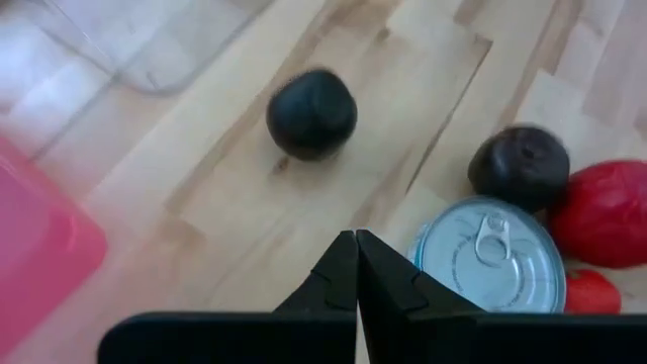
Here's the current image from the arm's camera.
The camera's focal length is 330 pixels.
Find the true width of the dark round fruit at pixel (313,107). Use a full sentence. Measured across, the dark round fruit at pixel (313,107) comes to 5.4 cm.
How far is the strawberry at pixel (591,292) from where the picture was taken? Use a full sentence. From the lens, the strawberry at pixel (591,292) is about 18.7 cm away.
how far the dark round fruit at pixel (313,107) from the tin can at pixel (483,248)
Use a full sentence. The actual distance between the dark round fruit at pixel (313,107) and the tin can at pixel (483,248) is close to 12.9 cm.
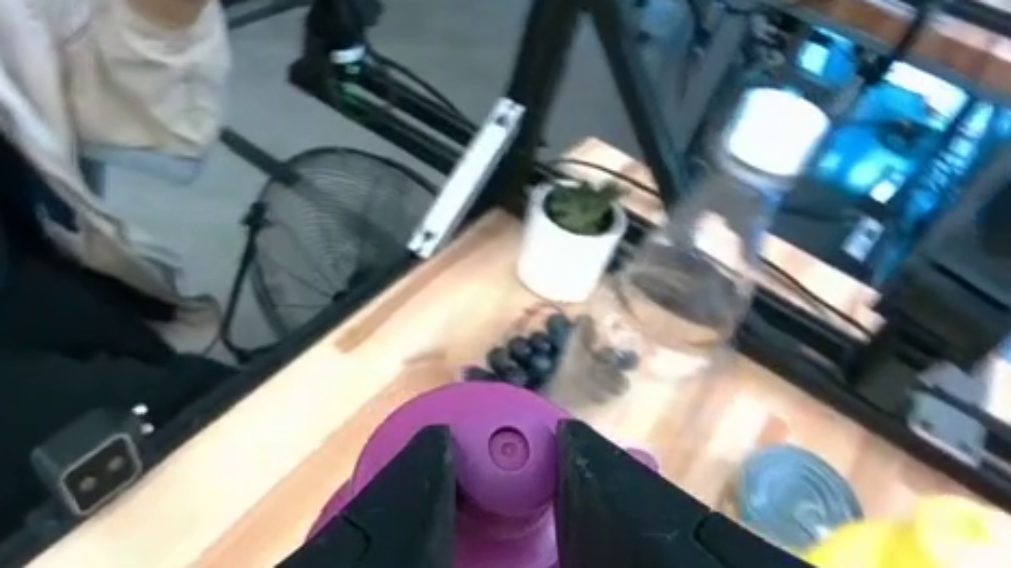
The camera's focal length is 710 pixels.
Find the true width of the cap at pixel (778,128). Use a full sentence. Measured across, the cap at pixel (778,128) comes to 3.2 cm.
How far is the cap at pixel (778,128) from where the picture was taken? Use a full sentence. From the lens, the cap at pixel (778,128) is about 27.8 cm away.
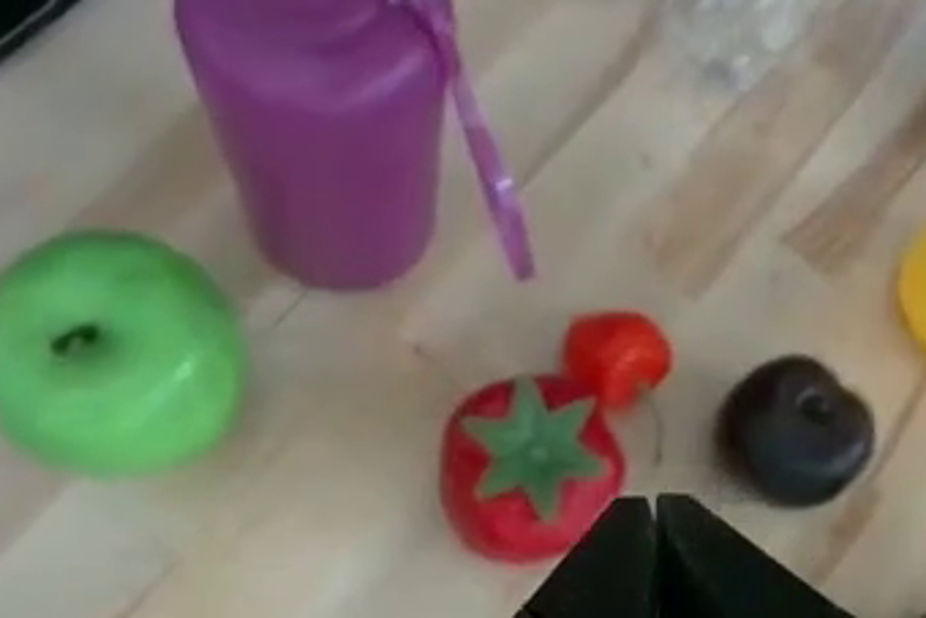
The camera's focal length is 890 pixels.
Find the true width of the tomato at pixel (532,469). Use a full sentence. Measured across, the tomato at pixel (532,469) comes to 6.0 cm.
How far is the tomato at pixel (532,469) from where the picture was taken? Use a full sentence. From the lens, the tomato at pixel (532,469) is about 28.4 cm away.
